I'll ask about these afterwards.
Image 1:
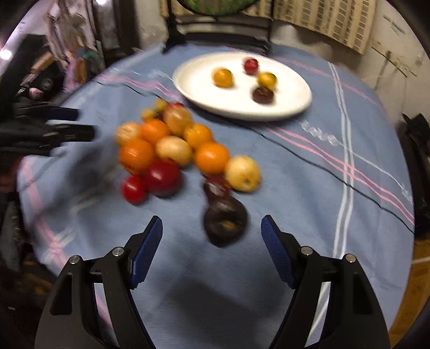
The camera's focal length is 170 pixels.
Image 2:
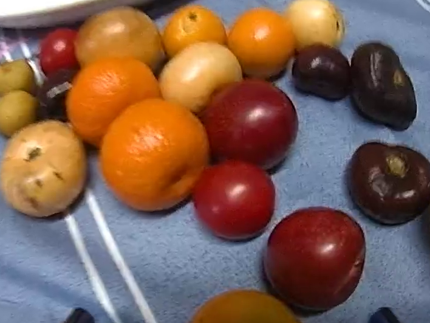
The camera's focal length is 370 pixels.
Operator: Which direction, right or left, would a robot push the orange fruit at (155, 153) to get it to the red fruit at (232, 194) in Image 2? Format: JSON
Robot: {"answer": "right"}
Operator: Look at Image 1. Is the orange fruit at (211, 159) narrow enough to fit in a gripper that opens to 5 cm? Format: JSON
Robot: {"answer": true}
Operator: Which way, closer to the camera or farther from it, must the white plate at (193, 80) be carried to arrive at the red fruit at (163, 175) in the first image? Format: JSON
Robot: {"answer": "closer"}
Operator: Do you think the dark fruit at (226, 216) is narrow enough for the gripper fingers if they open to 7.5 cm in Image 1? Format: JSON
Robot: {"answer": true}
